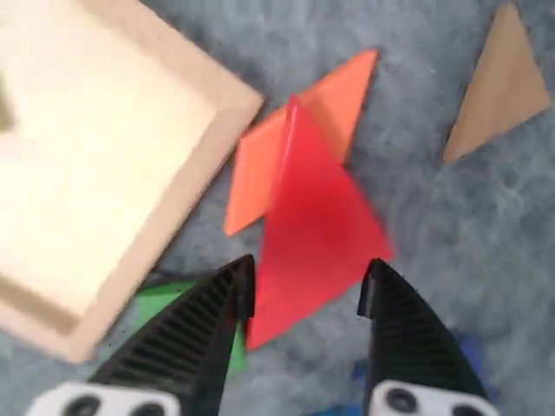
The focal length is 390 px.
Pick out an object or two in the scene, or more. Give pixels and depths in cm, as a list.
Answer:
- red triangle (312, 229): 13.0 cm
- tan triangle (499, 87): 12.1 cm

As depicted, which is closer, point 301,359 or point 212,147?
point 212,147

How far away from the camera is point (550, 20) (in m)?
0.124

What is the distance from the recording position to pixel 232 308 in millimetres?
107

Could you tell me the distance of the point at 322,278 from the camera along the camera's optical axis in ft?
0.454

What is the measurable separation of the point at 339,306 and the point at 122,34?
0.121m

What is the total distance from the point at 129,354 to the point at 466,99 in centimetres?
12.2

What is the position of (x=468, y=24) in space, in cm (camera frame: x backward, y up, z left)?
(-12.4, 5.6, -6.1)

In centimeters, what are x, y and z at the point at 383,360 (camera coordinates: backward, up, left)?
(-8.6, -3.4, -2.4)

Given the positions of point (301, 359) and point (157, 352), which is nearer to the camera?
point (157, 352)

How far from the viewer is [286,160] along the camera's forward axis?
11.8cm

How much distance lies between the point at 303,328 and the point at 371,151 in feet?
0.244

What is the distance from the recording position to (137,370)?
81 mm

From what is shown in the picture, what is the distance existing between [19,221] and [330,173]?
10.8 centimetres

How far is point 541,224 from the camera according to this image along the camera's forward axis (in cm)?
14.5

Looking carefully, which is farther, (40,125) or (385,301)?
(40,125)

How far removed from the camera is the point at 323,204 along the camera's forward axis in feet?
0.416

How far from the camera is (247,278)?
0.116 m
